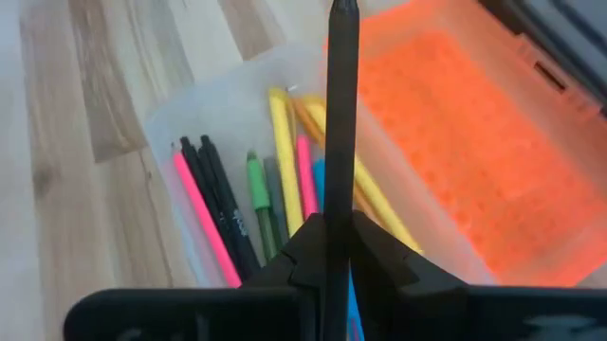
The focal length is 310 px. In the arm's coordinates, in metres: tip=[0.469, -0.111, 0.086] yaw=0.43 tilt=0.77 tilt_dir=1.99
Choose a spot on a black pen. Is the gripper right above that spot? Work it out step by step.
Black pen: pixel (342, 113)
Where the gripper would land: (334, 225)
Error right in the picture ~ 0.001 m
Error up in the picture ~ 0.028 m
Picture right, in the arm's axes = (cos(yaw), sin(yaw)) = (cos(0.43), sin(0.43)) = (0.909, 0.417)
Picture up, in the arm's axes = (-sin(yaw), cos(yaw)) = (-0.417, 0.909)
Move = error right * picture right + error up * picture up = 0.001 * (0.909, 0.417) + 0.028 * (-0.417, 0.909) = (-0.011, 0.026) m
New position = tip + move = (0.469, -0.111) + (-0.011, 0.026) = (0.458, -0.085) m
Distance to move = sqrt((-0.011)**2 + 0.026**2) = 0.028 m
Lined up (within 0.02 m)? 0.028 >= 0.02, so no
